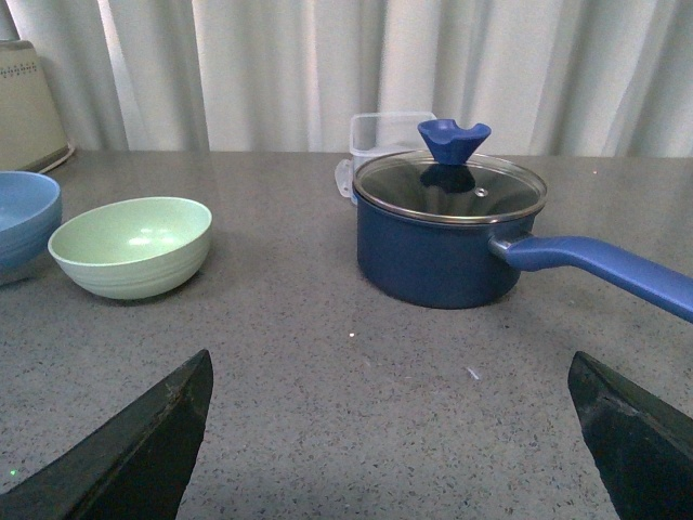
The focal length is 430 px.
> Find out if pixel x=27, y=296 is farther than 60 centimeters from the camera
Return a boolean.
false
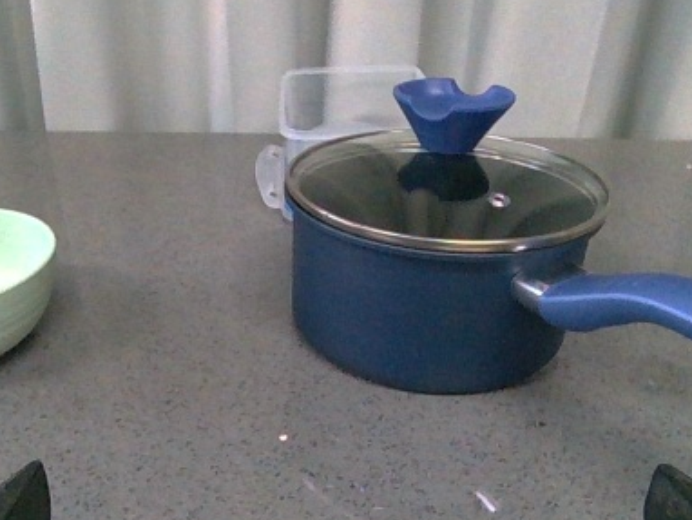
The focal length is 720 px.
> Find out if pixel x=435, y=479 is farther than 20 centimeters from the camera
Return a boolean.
true
